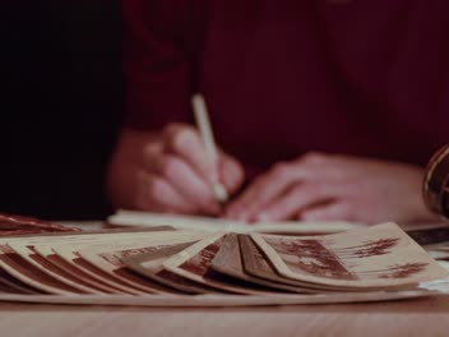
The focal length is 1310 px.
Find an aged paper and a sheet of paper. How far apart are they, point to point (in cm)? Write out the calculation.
Aged paper: at (351, 257), depth ≈ 84.6 cm
Sheet of paper: at (227, 224), depth ≈ 108.4 cm
Difference across the image ≈ 9.4 cm
Depth difference = 108.4 − 84.6 = 23.8 cm
Total distance = √(difference across the image² + depth difference²) = √(9.4² + 23.8²) = 25.6 cm
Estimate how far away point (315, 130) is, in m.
1.463
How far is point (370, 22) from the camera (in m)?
1.436
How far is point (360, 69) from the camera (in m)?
1.434
